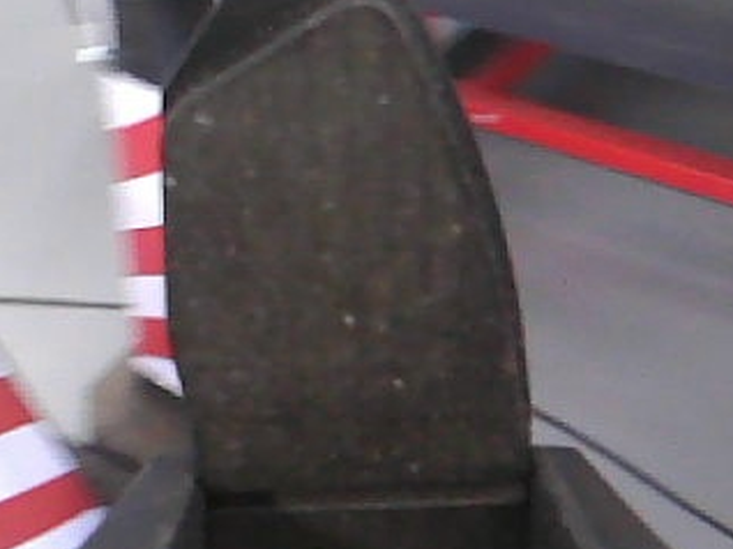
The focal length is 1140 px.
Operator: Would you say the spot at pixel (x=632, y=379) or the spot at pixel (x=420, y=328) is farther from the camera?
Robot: Depth comparison of the spot at pixel (x=632, y=379) and the spot at pixel (x=420, y=328): the farther is the spot at pixel (x=632, y=379).
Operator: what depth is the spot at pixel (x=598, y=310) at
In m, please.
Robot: The range from the camera to the spot at pixel (x=598, y=310) is 1.59 m.
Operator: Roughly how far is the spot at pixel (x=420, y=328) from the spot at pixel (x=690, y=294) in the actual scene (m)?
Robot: Between the spot at pixel (x=420, y=328) and the spot at pixel (x=690, y=294), the distance is 1.55 m.
